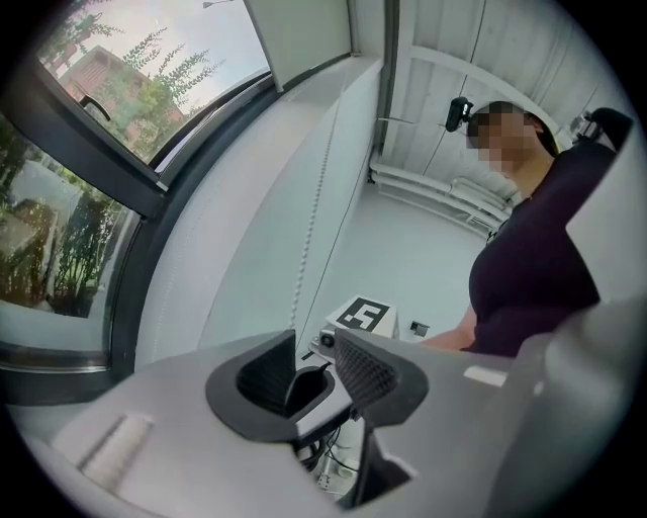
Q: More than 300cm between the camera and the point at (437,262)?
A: No.
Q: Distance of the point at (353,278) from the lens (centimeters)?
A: 173.5cm.
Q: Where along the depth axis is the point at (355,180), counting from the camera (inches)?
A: 41.2in.
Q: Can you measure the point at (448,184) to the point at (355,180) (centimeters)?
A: 135.3cm.
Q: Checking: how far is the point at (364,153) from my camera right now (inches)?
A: 43.7in.
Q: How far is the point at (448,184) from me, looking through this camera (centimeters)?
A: 140.8cm.
